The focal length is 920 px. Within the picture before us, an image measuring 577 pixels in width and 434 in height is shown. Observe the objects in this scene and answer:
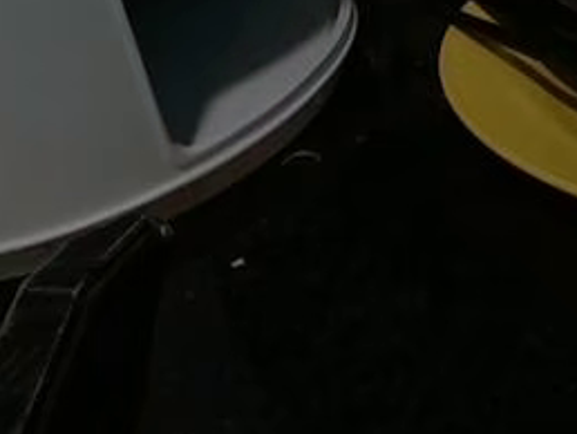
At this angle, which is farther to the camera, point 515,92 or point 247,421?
point 515,92

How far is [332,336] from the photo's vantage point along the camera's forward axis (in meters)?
0.216

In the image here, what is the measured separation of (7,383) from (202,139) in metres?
0.200

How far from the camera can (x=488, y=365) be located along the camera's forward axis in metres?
0.196

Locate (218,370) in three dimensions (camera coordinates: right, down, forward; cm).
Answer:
(-1.6, 3.5, 21.7)

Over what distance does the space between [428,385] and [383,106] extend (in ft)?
0.419

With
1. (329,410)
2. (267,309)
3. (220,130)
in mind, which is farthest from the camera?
(220,130)

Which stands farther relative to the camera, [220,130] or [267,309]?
[220,130]

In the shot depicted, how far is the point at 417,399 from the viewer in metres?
0.194

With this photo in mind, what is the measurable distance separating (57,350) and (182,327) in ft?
0.502

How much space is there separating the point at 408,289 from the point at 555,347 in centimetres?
4.1

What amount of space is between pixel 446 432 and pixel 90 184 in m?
0.123

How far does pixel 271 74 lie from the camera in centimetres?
30.5

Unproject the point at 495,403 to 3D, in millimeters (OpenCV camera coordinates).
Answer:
(42, 38, 187)

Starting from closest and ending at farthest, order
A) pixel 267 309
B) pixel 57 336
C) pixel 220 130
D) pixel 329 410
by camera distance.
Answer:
pixel 57 336
pixel 329 410
pixel 267 309
pixel 220 130

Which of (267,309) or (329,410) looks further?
(267,309)

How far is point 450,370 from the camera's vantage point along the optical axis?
0.198 m

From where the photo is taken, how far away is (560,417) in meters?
0.180

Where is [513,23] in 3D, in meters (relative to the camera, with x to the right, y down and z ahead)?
(0.072, -0.063, 0.287)

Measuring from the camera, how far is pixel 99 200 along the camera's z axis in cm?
25.9

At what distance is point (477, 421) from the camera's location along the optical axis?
0.607 ft

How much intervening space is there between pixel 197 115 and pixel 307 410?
0.120 metres

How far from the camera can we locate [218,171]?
0.891ft
